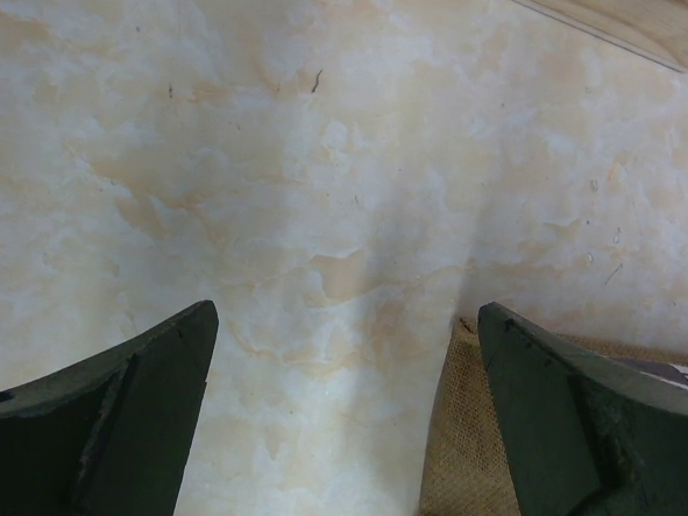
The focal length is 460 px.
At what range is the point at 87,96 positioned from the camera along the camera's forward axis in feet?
0.75

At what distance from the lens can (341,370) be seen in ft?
0.86

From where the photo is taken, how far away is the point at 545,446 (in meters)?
0.10

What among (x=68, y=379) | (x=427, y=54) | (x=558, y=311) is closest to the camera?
(x=68, y=379)

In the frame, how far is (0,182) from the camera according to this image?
0.22 meters

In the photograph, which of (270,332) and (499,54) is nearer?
(270,332)

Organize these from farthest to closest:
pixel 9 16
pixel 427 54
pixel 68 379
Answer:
1. pixel 427 54
2. pixel 9 16
3. pixel 68 379

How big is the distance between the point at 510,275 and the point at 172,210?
20.3cm

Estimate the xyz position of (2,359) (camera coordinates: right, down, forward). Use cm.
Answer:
(-16.9, 5.0, 22.3)

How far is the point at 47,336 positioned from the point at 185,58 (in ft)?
0.52

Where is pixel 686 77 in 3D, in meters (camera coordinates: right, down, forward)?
(0.237, -0.125, 0.311)

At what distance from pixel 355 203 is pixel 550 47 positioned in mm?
164

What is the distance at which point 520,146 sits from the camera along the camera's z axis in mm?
284

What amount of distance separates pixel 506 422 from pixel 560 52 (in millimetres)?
259

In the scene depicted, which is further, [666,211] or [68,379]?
[666,211]

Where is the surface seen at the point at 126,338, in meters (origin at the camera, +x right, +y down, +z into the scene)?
(-0.113, 0.042, 0.236)

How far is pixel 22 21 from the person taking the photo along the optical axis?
0.22 metres

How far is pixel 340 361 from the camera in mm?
262

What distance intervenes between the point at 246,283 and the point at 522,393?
0.558 ft

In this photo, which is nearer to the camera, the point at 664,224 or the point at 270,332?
the point at 270,332

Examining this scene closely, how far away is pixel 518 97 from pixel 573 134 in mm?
45

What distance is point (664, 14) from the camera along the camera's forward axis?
10.21 inches

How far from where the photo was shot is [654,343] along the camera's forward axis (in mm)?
312
